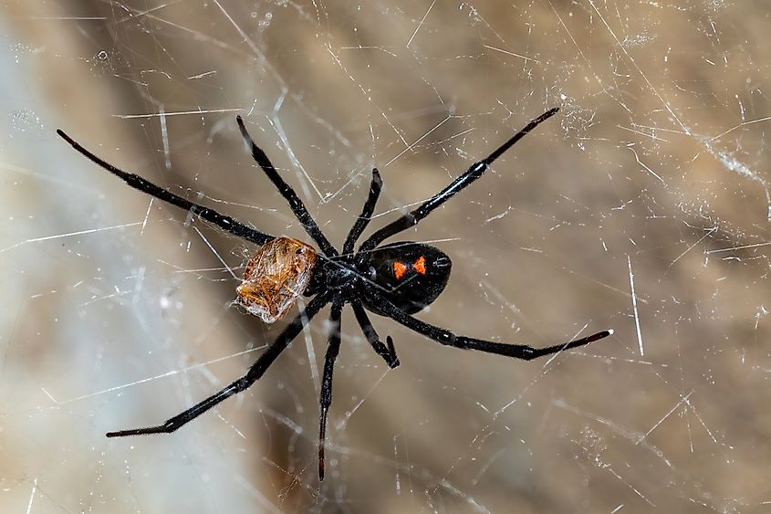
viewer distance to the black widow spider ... 6.5 cm
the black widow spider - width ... 2.1 cm
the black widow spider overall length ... 4.0 cm
